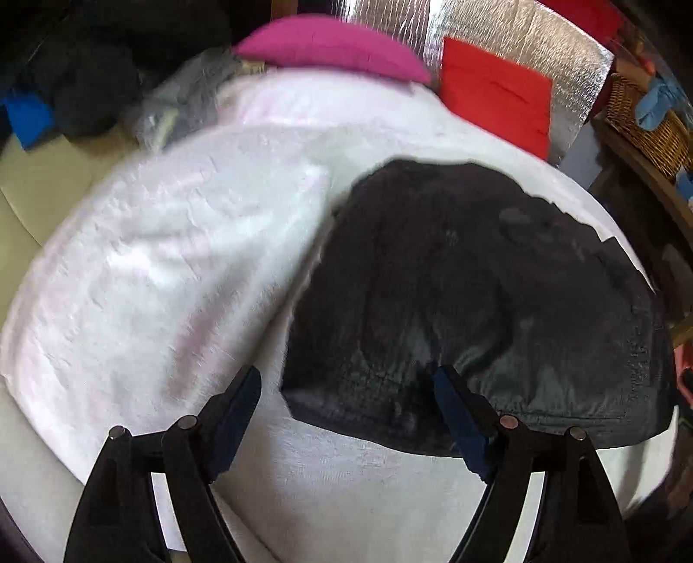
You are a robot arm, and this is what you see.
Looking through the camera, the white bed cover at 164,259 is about 20.3 cm away.
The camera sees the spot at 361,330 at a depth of 11.9 cm.
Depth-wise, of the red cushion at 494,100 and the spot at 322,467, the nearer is the spot at 322,467.
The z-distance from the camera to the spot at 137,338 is 16.2 cm.
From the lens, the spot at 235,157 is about 31.4 cm away.
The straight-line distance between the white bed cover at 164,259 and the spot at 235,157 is 19.7 cm.
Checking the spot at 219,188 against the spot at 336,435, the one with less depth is the spot at 336,435.
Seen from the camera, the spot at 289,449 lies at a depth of 14.0 cm.
